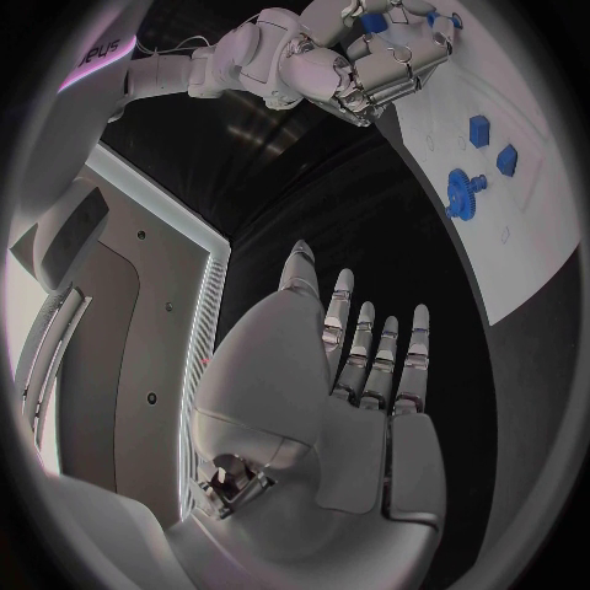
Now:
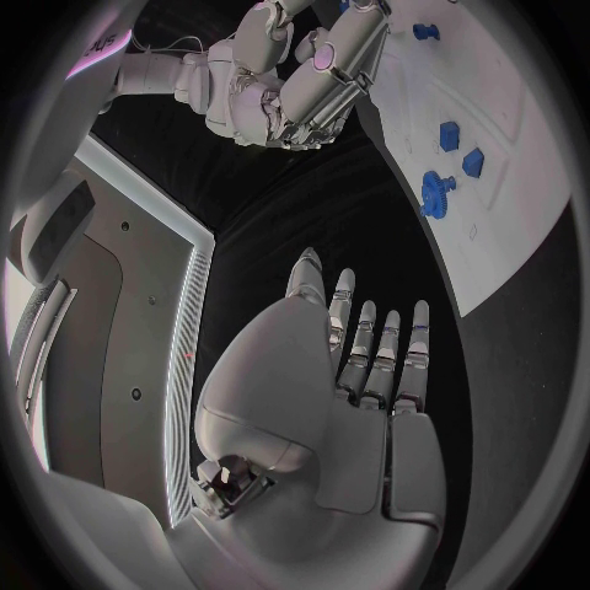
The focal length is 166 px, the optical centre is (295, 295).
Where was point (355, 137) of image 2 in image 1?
[369, 138]
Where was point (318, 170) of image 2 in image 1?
[333, 174]
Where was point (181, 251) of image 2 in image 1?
[197, 258]
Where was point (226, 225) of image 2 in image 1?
[242, 232]
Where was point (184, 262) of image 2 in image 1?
[201, 270]
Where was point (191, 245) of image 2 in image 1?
[207, 252]
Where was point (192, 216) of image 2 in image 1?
[207, 224]
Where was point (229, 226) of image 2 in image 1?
[244, 233]
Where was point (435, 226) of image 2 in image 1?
[462, 229]
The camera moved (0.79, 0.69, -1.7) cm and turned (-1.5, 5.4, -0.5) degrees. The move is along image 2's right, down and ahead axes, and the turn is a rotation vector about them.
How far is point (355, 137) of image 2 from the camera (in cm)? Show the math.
In image 1: (369, 138)
Lens distortion: too large to triangulate
Depth ≈ 79.7 cm
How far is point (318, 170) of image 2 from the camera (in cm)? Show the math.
In image 1: (333, 174)
Lens distortion: too large to triangulate
Depth ≈ 91.5 cm
